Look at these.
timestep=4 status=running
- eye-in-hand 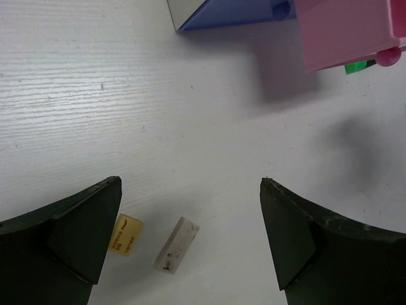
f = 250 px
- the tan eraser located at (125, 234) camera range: 22.3 cm.
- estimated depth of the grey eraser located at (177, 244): 24.9 cm.
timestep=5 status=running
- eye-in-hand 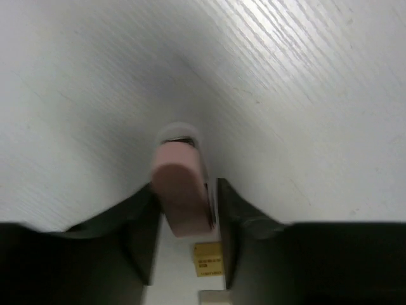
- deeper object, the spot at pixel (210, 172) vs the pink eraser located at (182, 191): The spot at pixel (210, 172).
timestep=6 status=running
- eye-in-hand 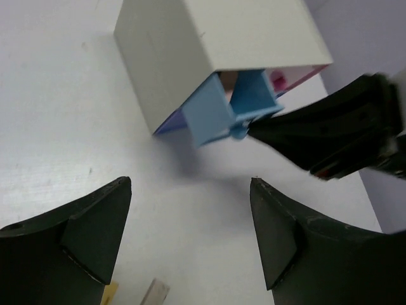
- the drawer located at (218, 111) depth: 23.9 cm.
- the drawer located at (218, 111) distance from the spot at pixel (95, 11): 27.7 cm.
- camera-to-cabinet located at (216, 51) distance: 23.4 cm.
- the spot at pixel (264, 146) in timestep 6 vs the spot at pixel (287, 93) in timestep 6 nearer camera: The spot at pixel (264, 146) in timestep 6.
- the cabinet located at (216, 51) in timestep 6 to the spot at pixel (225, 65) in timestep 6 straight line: 1.6 cm.
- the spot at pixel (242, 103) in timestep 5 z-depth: 13.5 cm.
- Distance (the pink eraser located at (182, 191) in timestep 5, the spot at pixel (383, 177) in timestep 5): 12.7 cm.
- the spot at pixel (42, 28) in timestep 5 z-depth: 12.0 cm.
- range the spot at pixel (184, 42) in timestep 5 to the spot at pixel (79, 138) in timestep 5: 8.2 cm.
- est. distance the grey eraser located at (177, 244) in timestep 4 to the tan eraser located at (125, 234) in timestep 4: 5.5 cm.
